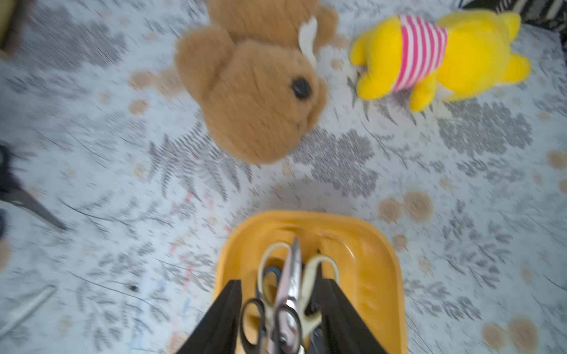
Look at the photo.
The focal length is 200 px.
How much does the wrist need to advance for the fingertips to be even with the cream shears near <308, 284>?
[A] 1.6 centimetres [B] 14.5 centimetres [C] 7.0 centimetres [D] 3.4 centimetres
[C]

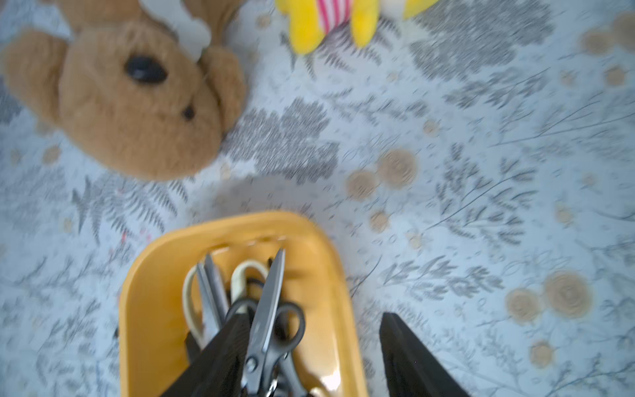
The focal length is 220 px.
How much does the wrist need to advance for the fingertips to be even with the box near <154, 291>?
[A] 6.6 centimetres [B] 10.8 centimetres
[A]

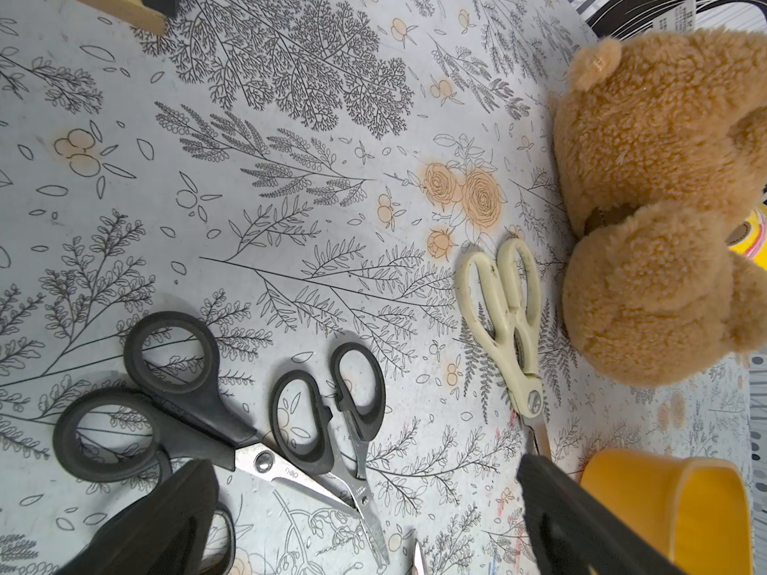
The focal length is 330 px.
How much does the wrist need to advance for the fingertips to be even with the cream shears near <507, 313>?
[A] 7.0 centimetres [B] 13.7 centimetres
[B]

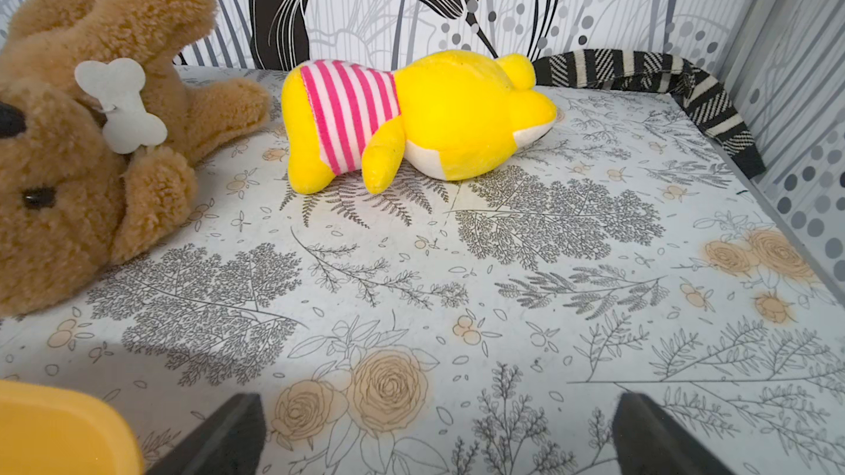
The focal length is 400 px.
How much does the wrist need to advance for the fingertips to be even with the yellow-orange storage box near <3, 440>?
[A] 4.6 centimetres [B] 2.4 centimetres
[B]

